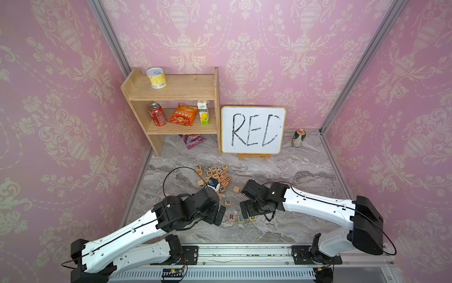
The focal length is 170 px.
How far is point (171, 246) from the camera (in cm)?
65.9
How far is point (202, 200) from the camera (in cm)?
49.2
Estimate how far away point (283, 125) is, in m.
0.964
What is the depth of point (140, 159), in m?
1.087
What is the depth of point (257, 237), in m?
0.803
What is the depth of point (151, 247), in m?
0.593
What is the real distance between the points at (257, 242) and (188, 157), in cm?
61.0
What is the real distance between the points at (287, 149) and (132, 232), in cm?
95.3
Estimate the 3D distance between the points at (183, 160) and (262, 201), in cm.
61.5
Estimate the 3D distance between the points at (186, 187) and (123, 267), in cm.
48.6
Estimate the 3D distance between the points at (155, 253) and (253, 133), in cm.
70.6
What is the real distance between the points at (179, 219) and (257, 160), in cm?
69.9
